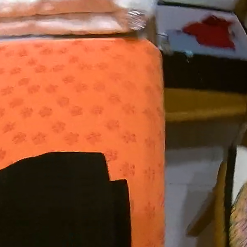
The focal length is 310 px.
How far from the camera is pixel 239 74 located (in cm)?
71.8

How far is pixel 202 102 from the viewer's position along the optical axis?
2.439ft

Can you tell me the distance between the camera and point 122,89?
0.279m

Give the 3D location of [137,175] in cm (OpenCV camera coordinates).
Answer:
(1.0, 3.8, 22.1)

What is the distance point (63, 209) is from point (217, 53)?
2.059 ft

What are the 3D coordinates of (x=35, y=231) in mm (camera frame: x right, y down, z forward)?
(-54, 65, 174)

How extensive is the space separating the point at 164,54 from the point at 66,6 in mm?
428

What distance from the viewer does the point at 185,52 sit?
691mm

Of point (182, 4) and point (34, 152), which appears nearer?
point (34, 152)

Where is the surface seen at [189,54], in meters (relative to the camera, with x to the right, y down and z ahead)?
(0.152, -0.163, 0.692)

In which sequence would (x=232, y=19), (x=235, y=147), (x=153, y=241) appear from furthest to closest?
(x=232, y=19) → (x=235, y=147) → (x=153, y=241)

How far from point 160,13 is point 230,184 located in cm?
50.7

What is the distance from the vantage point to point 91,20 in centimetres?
31.2

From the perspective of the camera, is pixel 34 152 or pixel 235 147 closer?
pixel 34 152

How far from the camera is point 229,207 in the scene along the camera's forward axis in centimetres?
55.3

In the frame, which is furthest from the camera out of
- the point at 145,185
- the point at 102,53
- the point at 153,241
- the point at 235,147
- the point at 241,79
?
the point at 241,79

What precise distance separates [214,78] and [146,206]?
0.588 m

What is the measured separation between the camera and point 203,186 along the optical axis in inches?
41.89

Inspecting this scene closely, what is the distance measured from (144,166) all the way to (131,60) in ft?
0.407

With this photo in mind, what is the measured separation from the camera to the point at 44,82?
28.6cm

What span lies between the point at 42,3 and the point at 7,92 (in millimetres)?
100

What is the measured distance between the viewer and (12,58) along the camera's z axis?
12.36 inches

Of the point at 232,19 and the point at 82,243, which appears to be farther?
the point at 232,19
